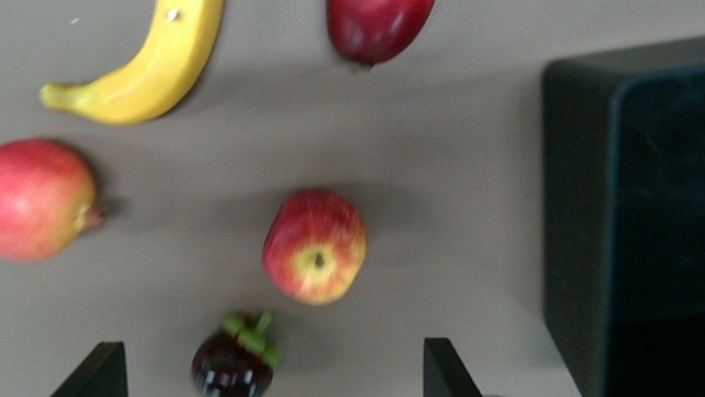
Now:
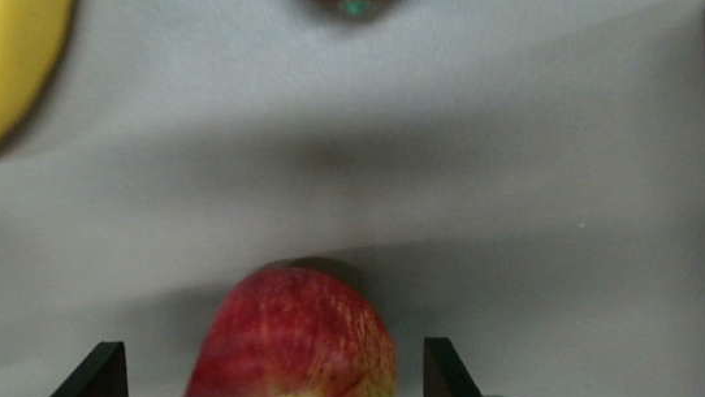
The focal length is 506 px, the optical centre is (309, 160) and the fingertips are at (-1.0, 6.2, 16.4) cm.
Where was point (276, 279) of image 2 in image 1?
[312, 194]
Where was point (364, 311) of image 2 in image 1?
[354, 213]
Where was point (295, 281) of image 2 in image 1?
[323, 196]
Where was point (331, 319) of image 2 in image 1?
[339, 215]
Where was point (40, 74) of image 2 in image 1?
[195, 78]
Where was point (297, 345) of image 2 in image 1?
[325, 225]
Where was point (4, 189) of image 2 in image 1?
[162, 135]
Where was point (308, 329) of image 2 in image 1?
[330, 218]
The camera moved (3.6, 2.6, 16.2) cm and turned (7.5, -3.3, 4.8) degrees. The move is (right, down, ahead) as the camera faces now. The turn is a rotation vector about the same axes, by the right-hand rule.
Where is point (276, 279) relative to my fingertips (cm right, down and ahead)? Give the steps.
Same point in image 1: (312, 194)
Lens distortion: small
Without the rotation = (312, 194) rotated by (-7.5, 3.3, -4.8) degrees = (347, 260)
Disparity in x = 347 - 276 = 71 px
Pixels from centre = 347 - 309 = 38 px
Depth = (focal length * move right - pixels from centre * move ahead) / disparity = (506 * 3.6 - 38 * 16.2) / 71 = (1821.6 - 615.6) / 71 = 1206 / 71 = 17.0 cm
Right of the camera = (x - centre x) * depth / focal length = (276 - 309) * 17.0 / 506 = -1.1 cm
Down from the camera = (y - centre y) * depth / focal length = (279 - 160) * 17.0 / 506 = 4.0 cm
Offset = (right, down, depth) - fingertips = (-1.1, 4.0, 17.0) - (-1.0, 6.2, 16.4) = (-0.1, -2.2, 0.6) cm
Would closing now pinch that exact spot? no
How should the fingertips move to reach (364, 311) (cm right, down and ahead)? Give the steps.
Same point in image 1: (354, 213)
Lens distortion: small
Without the rotation = (354, 213) rotated by (-7.5, 3.3, -4.8) degrees = (392, 276)
Disparity in y = 276 - 311 = -35 px
Pixels from centre = 276 - 160 = 116 px
Depth = (focal length * move down - pixels from centre * move ahead) / disparity = (506 * 2.6 - 116 * 16.2) / (-35) = (1315.6 - 1879.2) / (-35) = -563.6 / (-35) = 16.1 cm
Right of the camera = (x - centre x) * depth / focal length = (364 - 309) * 16.1 / 506 = 1.8 cm
Down from the camera = (y - centre y) * depth / focal length = (311 - 160) * 16.1 / 506 = 4.8 cm
Offset = (right, down, depth) - fingertips = (1.8, 4.8, 16.1) - (-1.0, 6.2, 16.4) = (2.8, -1.4, -0.3) cm
Would closing now pinch that exact spot? maybe
